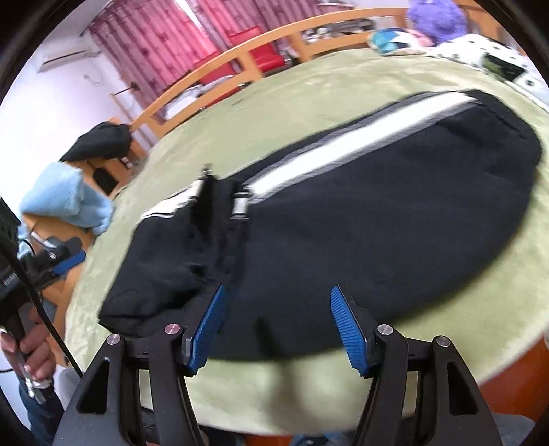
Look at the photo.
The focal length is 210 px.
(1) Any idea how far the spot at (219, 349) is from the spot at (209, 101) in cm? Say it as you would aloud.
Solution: One hundred seventeen centimetres
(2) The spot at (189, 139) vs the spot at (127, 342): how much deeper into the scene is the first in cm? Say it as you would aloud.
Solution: Sixty-nine centimetres
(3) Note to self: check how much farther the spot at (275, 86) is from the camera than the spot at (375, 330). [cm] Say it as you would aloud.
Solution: Sixty-three centimetres
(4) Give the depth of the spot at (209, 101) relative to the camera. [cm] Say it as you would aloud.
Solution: Ninety-four centimetres
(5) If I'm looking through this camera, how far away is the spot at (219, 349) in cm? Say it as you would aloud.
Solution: Seventeen centimetres
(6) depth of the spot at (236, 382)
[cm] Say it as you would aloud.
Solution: Fifteen centimetres
